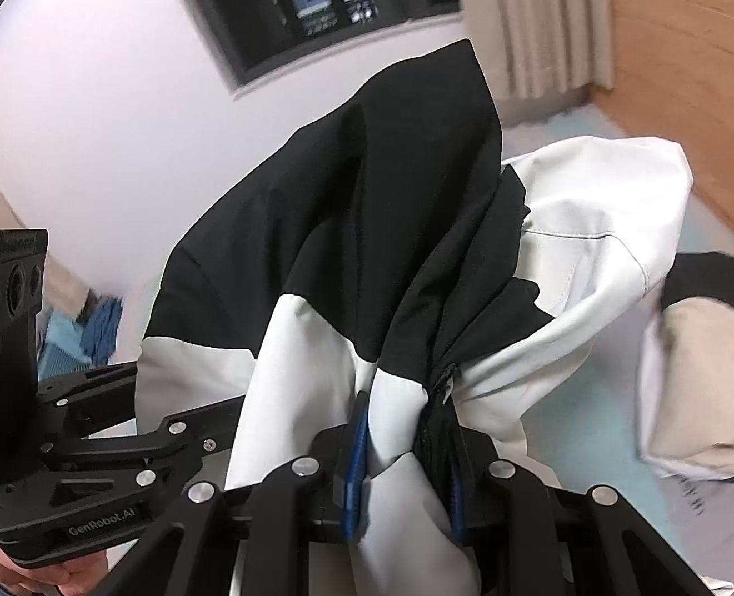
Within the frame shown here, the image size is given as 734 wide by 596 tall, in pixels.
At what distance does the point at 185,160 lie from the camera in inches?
36.26

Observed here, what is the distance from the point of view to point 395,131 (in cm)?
12.6

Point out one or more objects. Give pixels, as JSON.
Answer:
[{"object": "wooden headboard", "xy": [730, 112]}, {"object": "jacket", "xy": [374, 246]}, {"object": "dark window", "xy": [318, 6]}]

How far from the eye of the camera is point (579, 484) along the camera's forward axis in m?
0.376

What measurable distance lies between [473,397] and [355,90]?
1019 mm

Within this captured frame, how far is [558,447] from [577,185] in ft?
1.494

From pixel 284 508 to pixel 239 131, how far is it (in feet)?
3.550

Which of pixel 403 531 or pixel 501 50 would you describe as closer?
pixel 403 531

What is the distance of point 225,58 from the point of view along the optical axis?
742mm

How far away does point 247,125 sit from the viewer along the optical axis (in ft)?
2.963

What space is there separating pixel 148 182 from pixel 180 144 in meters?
0.178

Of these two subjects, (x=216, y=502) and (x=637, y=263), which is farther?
(x=637, y=263)

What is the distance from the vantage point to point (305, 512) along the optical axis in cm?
6.6

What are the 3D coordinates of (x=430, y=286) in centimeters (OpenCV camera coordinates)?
(2.1, -0.4, 11.5)

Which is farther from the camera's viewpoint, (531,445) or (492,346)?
(531,445)

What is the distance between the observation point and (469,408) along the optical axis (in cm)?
12.1

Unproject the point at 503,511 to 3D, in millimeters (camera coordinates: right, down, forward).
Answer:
(29, 47, 60)

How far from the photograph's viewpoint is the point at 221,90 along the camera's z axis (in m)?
0.800
